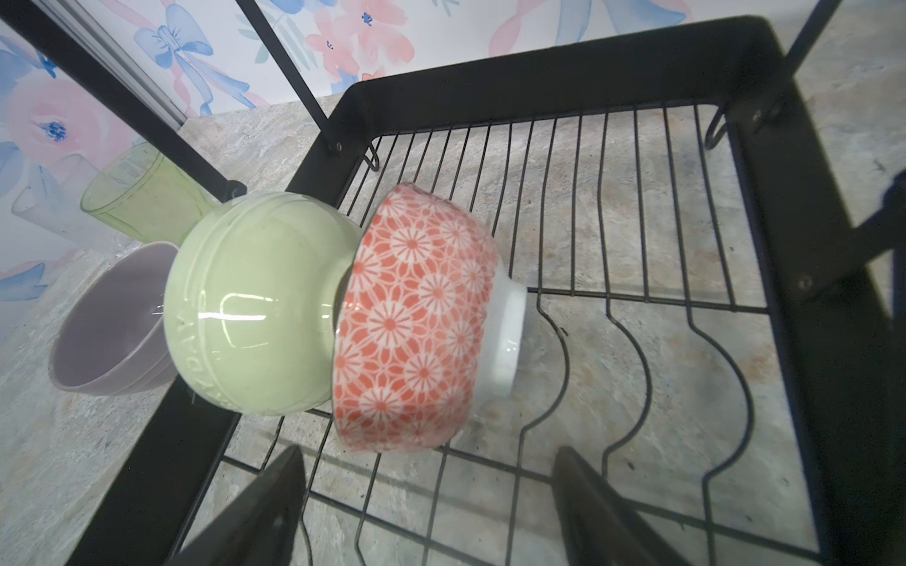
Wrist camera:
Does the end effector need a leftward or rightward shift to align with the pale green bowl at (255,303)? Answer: Easy: left.
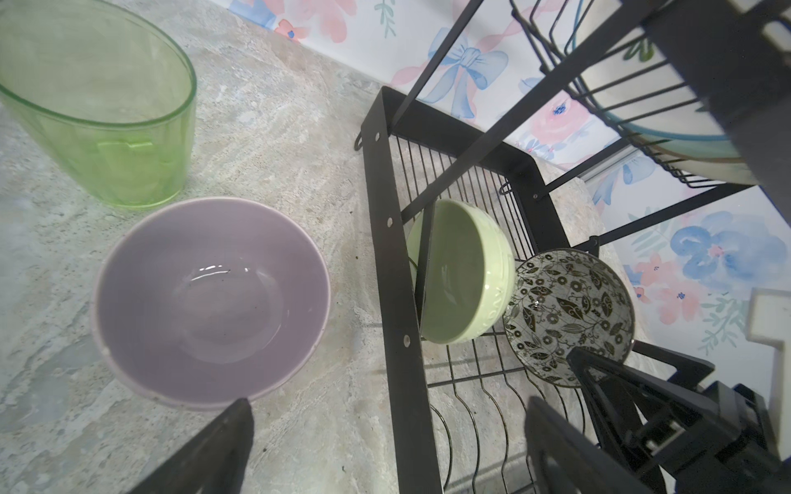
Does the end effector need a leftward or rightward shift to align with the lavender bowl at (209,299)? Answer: Easy: left.
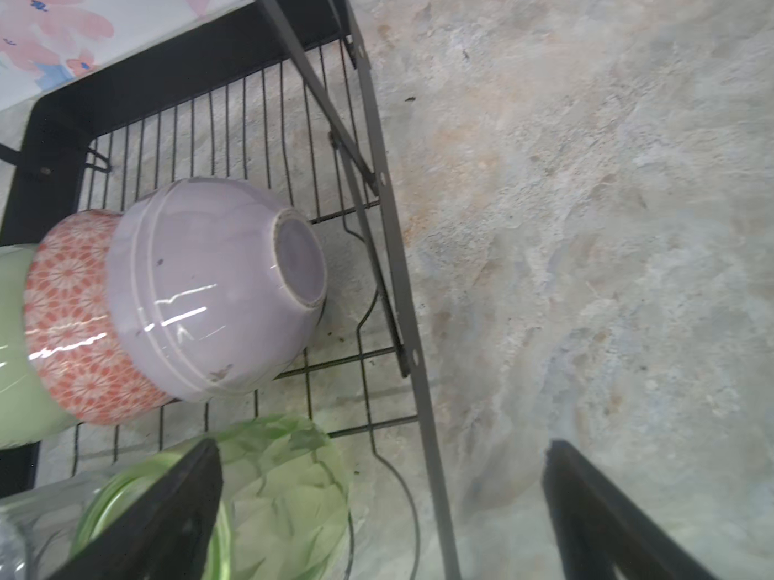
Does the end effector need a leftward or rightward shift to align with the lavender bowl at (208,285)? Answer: Easy: left.
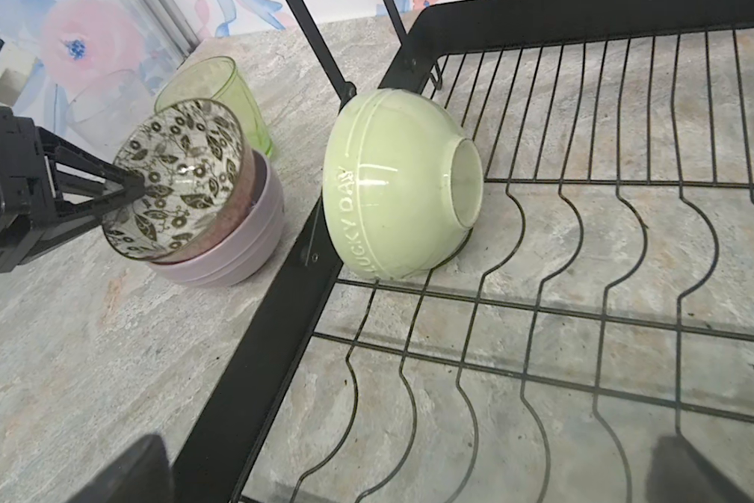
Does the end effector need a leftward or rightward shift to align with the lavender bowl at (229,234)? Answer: Easy: left.
